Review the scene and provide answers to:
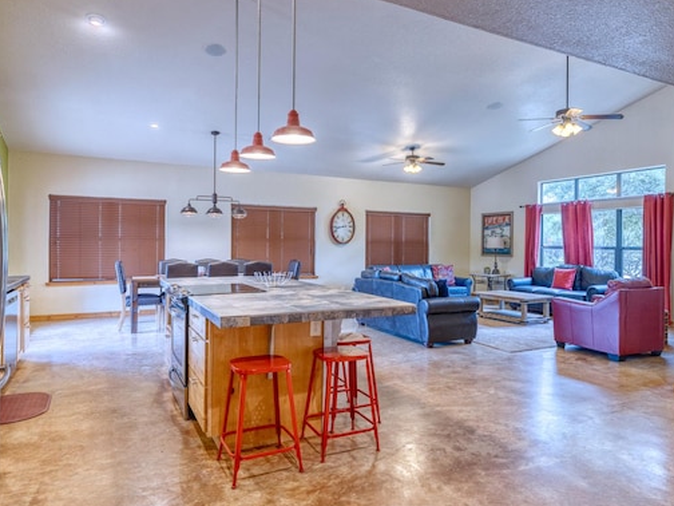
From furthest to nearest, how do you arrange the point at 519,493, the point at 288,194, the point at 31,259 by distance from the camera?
the point at 288,194
the point at 31,259
the point at 519,493

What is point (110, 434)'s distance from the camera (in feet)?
11.1

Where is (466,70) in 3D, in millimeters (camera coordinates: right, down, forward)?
(1575, -2222, 5705)

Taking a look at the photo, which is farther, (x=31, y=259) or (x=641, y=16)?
(x=31, y=259)

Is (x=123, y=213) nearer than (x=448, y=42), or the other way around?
(x=448, y=42)

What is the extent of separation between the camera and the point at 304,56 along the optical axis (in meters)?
5.16

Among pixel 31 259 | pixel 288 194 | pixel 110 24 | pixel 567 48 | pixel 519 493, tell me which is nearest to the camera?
pixel 519 493

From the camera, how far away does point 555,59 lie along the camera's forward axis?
5641 mm

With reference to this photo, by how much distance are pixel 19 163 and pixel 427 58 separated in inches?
249

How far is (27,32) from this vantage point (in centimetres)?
465

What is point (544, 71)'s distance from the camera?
19.4ft

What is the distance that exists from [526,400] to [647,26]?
9.26 ft

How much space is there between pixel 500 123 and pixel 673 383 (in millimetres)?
4606

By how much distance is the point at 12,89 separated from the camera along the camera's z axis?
5.72 metres

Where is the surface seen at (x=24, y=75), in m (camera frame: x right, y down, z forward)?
(-3.37, -1.92, 5.43)

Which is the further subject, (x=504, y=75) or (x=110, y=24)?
(x=504, y=75)

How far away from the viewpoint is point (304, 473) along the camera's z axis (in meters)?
2.74

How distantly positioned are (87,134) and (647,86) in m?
8.26

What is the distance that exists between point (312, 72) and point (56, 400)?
13.4 feet

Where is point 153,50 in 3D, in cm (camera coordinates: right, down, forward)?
(-183, -203, 493)

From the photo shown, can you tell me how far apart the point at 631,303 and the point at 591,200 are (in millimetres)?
3848

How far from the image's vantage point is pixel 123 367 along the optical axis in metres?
5.07

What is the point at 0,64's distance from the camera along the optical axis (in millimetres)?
5197
